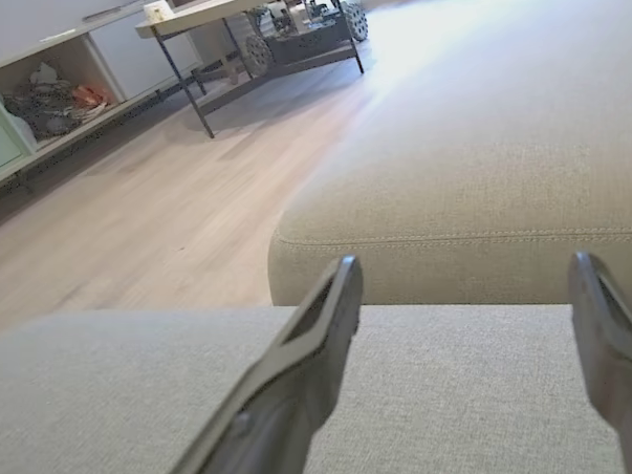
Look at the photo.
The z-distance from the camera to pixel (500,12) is 42.0 inches.
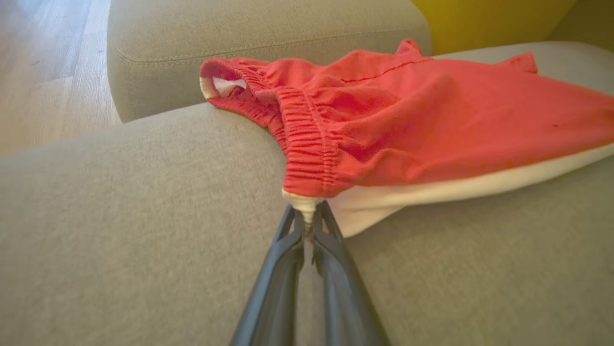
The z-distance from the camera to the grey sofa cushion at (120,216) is 4.8 inches.
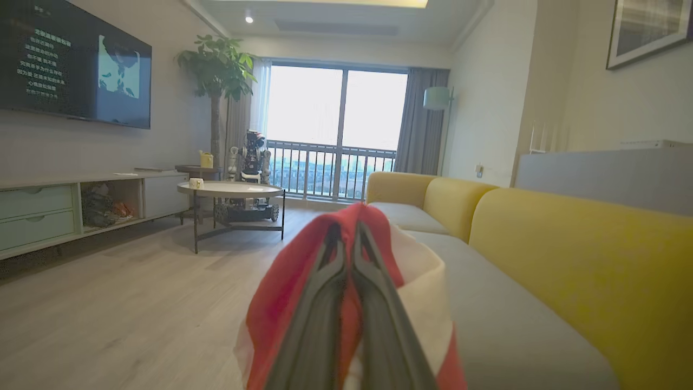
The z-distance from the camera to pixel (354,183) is 160.2 inches.
